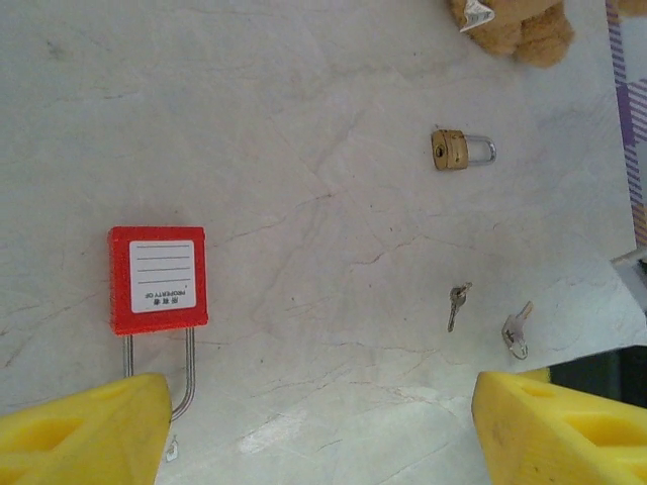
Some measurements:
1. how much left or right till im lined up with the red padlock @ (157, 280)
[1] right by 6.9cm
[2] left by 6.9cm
2
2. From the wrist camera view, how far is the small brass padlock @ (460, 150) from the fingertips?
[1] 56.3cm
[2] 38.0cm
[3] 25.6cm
3
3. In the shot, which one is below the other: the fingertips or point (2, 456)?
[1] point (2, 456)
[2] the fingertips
1
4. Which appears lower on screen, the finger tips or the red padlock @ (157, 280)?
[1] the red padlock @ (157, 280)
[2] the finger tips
2
